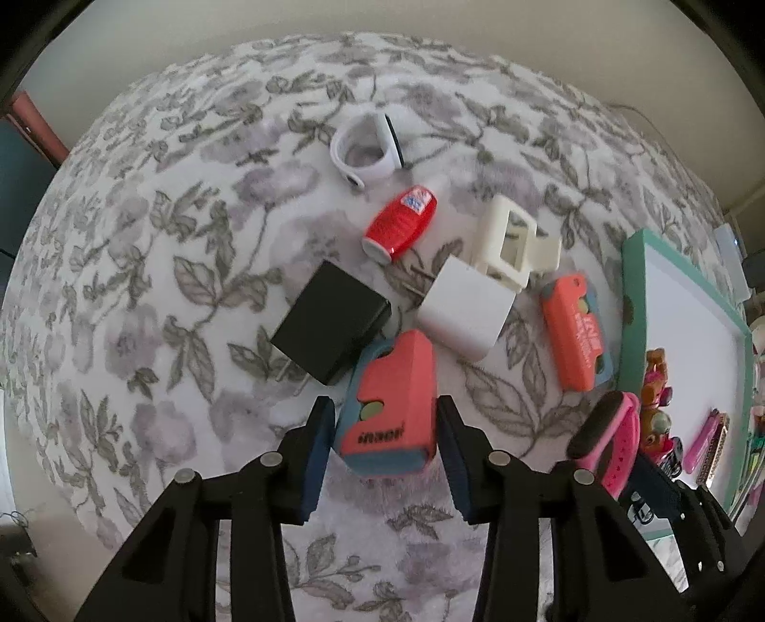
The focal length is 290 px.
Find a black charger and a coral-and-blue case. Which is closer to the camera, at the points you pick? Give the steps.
Black charger: pixel (332, 320), depth ≈ 14.0 cm
Coral-and-blue case: pixel (390, 407), depth ≈ 10.6 cm
Depths: 10.6 < 14.0
Closer: coral-and-blue case
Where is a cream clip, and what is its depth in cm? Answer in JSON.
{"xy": [511, 249], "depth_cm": 15.6}
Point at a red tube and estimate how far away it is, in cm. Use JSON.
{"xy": [401, 224], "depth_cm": 16.0}
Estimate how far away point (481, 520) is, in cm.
6.5
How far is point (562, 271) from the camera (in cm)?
17.5
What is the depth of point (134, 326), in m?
0.17
